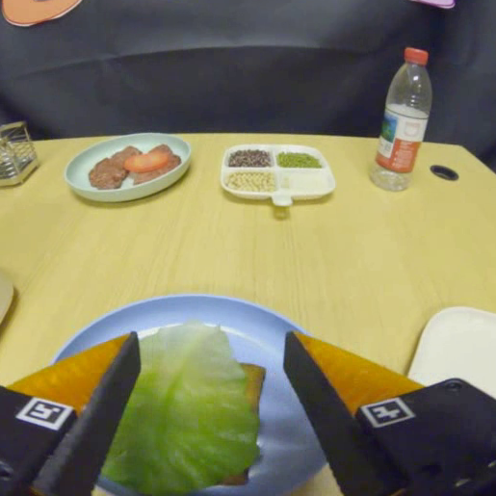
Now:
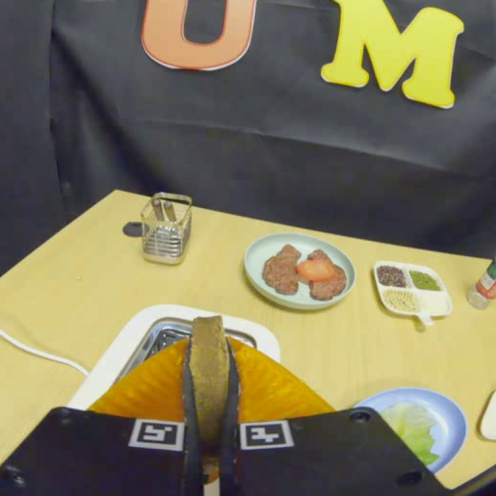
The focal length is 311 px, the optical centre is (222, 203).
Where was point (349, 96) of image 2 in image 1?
[194, 2]
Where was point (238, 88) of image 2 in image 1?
[88, 24]
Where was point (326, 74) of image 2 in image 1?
out of view
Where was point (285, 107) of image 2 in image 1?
[127, 27]
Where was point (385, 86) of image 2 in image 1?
out of view
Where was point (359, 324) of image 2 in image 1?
[187, 213]
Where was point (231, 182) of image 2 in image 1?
[97, 111]
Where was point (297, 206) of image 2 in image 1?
[166, 120]
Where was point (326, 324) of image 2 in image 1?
[142, 216]
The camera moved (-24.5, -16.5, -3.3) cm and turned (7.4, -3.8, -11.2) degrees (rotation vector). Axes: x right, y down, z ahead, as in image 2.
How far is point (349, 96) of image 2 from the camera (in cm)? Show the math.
Same point in image 1: (194, 2)
Lens distortion: too large to triangulate
Depth: about 65.9 cm
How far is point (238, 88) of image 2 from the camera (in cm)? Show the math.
Same point in image 1: (88, 24)
Lens distortion: too large to triangulate
Depth: about 69.6 cm
